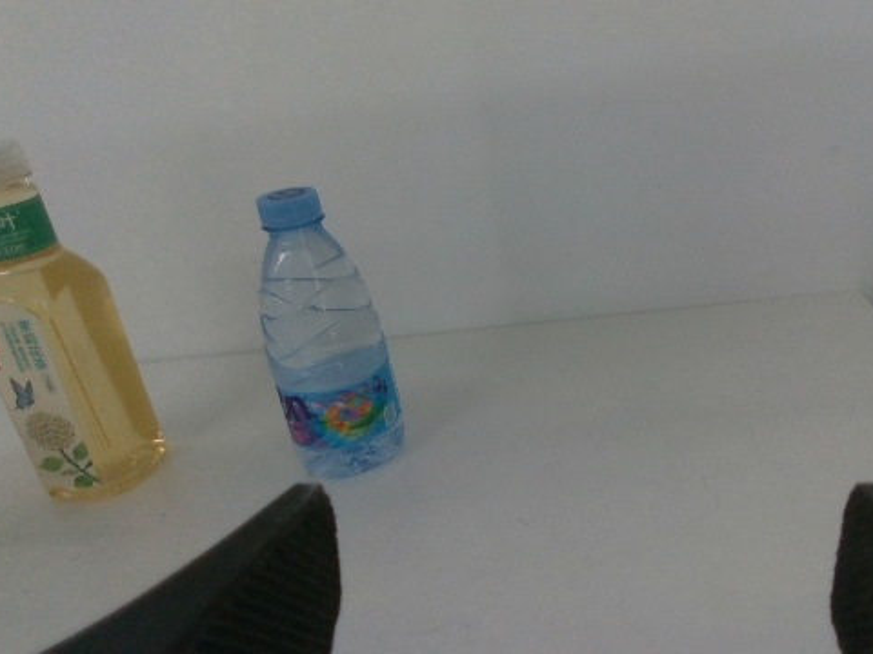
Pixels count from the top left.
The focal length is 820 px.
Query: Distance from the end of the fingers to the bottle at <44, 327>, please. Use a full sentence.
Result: The distance from the fingertips to the bottle at <44, 327> is 42.8 cm.
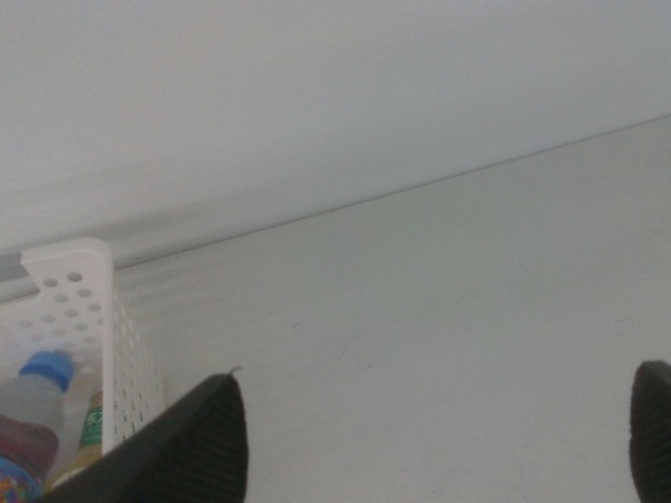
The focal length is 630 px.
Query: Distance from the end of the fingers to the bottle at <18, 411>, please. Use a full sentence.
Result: The distance from the fingertips to the bottle at <18, 411> is 38.9 cm.
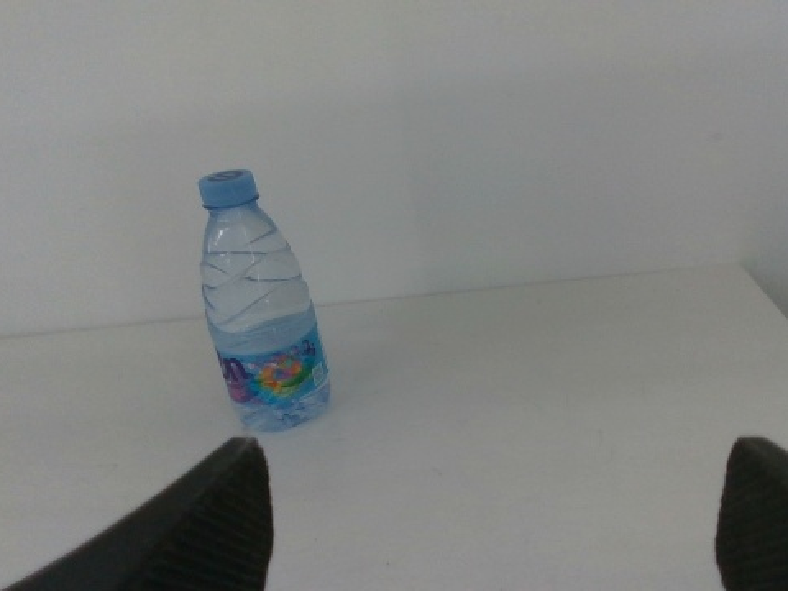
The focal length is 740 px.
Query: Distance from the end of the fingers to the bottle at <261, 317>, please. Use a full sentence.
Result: The distance from the fingertips to the bottle at <261, 317> is 35.2 cm.
